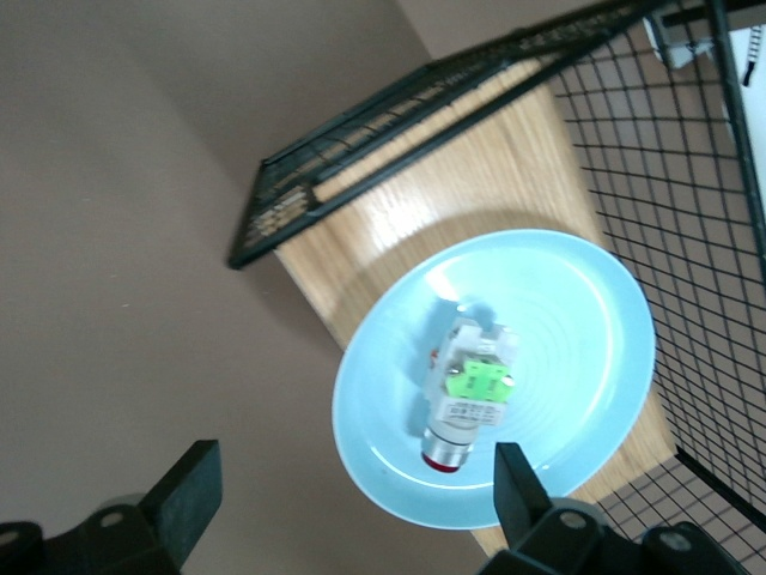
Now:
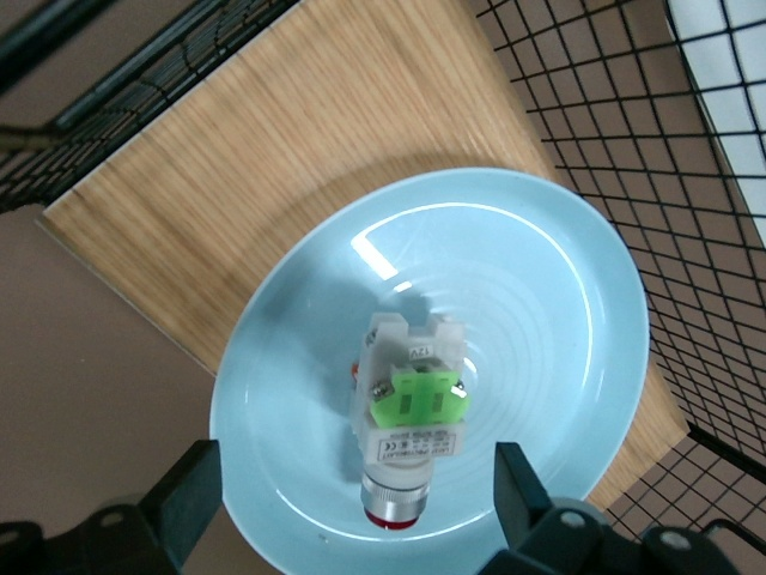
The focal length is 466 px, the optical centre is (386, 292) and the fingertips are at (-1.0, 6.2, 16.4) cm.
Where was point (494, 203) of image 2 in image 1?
[555, 253]
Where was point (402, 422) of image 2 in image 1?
[465, 395]
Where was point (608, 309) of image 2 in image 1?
[625, 343]
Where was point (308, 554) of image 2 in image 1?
[374, 480]
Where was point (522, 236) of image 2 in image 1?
[570, 279]
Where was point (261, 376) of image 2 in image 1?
[370, 349]
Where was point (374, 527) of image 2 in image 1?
[425, 468]
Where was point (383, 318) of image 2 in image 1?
[465, 321]
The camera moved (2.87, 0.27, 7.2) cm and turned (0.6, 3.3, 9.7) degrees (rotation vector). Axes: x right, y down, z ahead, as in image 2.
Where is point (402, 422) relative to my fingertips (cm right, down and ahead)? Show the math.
In image 1: (465, 395)
Lens distortion: small
Without the rotation = (465, 395) rotated by (-0.6, -3.3, -9.7) degrees = (454, 387)
Parallax in x = 454 − 402 = 52 px
Pixels from centre = 454 − 386 = 68 px
Depth = (focal length × move right − pixels from centre × move ahead) / parallax = (466 × 2.87 − 68 × 7.2) / 52 = (1337.42 − 489.6) / 52 = 847.82 / 52 = 16.3 cm
Right of the camera = (x − centre x) × depth / focal length = (402 − 386) × 16.3 / 466 = 0.6 cm
Down from the camera = (y − centre y) × depth / focal length = (422 − 292) × 16.3 / 466 = 4.5 cm
Offset = (right, down, depth) − fingertips = (0.6, 4.5, 16.3) − (-1.0, 6.2, 16.4) = (1.6, -1.7, -0.1) cm
Would closing now pinch that exact spot? maybe
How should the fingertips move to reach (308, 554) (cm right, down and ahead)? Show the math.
In image 1: (374, 480)
Lens distortion: small
Without the rotation = (374, 480) rotated by (-0.6, -3.3, -9.7) degrees = (380, 488)
Parallax in x = 380 − 308 = 72 px
Pixels from centre = 380 − 386 = -6 px
Depth = (focal length × move right − pixels from centre × move ahead) / parallax = (466 × 2.87 − (-6) × 7.2) / 72 = (1337.42 − (-43.2)) / 72 = 1380.62 / 72 = 19.2 cm
Right of the camera = (x − centre x) × depth / focal length = (308 − 386) × 19.2 / 466 = -3.2 cm
Down from the camera = (y − centre y) × depth / focal length = (554 − 292) × 19.2 / 466 = 10.8 cm
Offset = (right, down, depth) − fingertips = (-3.2, 10.8, 19.2) − (-1.0, 6.2, 16.4) = (-2.2, 4.6, 2.8) cm
Would closing now pinch that exact spot? no
